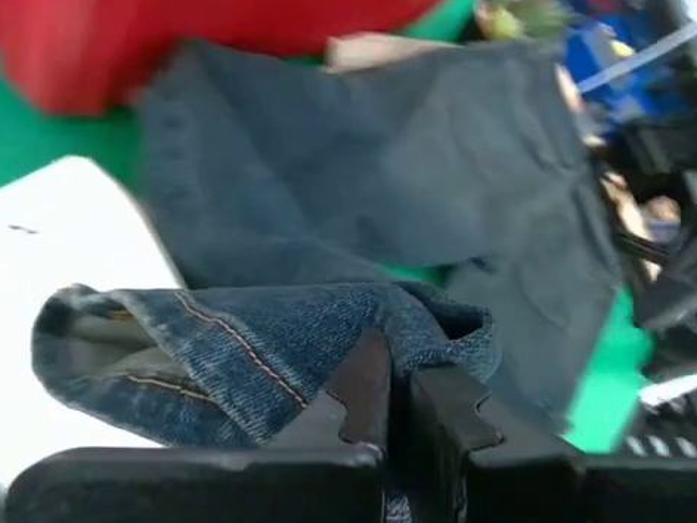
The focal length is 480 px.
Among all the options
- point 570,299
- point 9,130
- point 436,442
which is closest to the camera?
point 436,442

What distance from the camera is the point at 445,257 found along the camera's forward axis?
0.524 m

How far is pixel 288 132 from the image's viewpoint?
42.9 cm

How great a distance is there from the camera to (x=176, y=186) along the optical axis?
1.169 feet

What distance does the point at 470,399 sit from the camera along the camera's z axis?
7.0 cm

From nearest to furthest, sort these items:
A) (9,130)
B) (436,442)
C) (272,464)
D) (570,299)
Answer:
1. (272,464)
2. (436,442)
3. (9,130)
4. (570,299)

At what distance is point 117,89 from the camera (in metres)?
0.355

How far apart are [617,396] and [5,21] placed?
81.7 cm

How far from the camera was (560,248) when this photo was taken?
0.681 metres

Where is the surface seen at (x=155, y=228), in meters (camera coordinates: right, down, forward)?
(-0.145, -0.025, 0.355)

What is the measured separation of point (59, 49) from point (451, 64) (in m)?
0.436

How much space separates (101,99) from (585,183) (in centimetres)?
68.8

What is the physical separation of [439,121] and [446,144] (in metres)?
0.027

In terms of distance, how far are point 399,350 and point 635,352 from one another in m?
0.824

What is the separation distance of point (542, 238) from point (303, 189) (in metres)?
0.377

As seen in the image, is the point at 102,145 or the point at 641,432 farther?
the point at 641,432

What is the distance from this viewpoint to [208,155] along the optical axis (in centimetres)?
37.4

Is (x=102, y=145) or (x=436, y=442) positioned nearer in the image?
(x=436, y=442)

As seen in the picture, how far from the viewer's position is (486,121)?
2.052 feet

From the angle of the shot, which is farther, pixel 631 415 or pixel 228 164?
pixel 631 415

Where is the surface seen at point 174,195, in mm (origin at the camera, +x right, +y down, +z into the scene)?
(-131, -49, 355)

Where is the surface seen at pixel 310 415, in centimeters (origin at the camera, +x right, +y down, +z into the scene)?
(-0.5, 2.1, 6.5)

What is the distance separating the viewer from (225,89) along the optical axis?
0.389 metres
